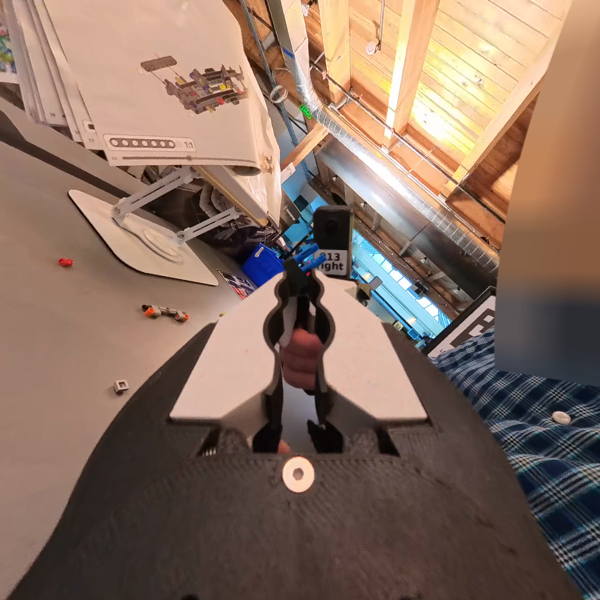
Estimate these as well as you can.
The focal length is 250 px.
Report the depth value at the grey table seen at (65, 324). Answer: Approx. 7.7 in.
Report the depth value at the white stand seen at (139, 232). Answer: Approx. 16.0 in.
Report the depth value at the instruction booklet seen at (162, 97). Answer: Approx. 9.7 in.
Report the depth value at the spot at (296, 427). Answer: Approx. 13.5 in.
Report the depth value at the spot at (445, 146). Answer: Approx. 145.0 in.
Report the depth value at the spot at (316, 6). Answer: Approx. 140.6 in.
